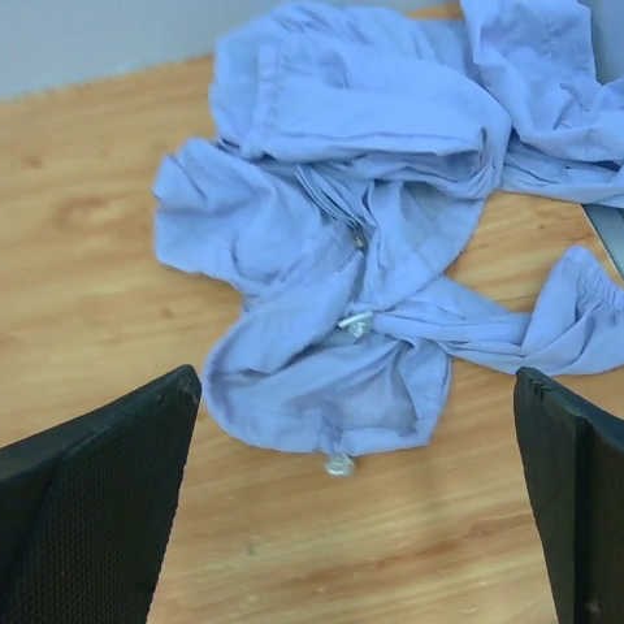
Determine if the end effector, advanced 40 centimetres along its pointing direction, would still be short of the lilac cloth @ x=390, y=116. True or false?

false

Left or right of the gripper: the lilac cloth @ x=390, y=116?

right

